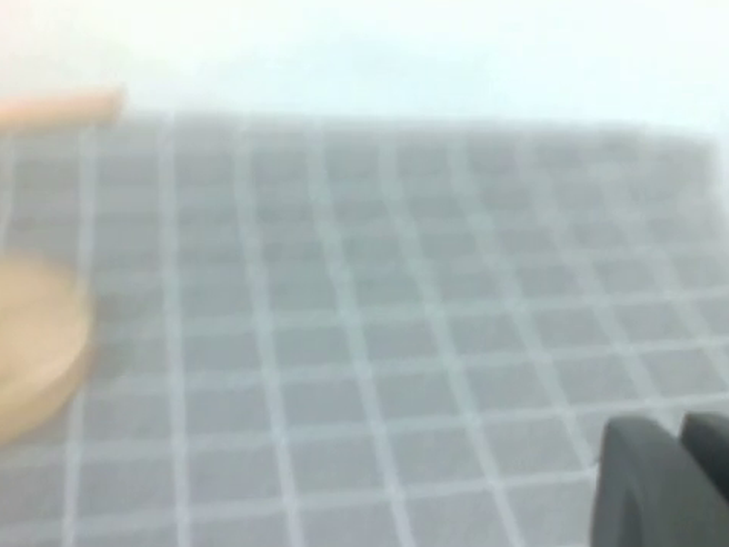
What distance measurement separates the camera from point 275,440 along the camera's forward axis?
44.8cm

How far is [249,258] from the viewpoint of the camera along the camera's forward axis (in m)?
0.558

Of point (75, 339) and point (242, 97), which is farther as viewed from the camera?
point (242, 97)

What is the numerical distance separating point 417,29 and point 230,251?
7.87 inches

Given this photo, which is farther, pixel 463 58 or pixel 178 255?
pixel 463 58

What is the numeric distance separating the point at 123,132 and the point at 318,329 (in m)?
0.213

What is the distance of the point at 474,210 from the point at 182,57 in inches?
8.49

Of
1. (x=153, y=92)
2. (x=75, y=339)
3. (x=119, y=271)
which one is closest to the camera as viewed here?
(x=75, y=339)

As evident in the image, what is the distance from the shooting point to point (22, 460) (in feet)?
1.384

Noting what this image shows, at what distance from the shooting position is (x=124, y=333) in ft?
1.626

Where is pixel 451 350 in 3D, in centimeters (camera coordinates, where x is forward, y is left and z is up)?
(51.5, -4.8, -4.3)

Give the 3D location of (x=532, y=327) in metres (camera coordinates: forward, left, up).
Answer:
(0.539, -0.097, -0.032)

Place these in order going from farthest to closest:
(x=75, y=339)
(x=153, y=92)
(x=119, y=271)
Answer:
1. (x=153, y=92)
2. (x=119, y=271)
3. (x=75, y=339)

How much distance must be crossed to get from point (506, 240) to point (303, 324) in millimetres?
160

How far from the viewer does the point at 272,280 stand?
545 mm

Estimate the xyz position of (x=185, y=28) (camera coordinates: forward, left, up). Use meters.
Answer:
(0.591, 0.114, 0.156)

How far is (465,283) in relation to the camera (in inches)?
22.16

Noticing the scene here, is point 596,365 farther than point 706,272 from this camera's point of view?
No

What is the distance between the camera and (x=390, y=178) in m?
0.637

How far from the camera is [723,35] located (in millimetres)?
683

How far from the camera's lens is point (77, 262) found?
54.0cm

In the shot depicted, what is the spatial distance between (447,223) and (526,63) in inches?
5.46

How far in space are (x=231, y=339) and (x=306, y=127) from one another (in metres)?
0.203
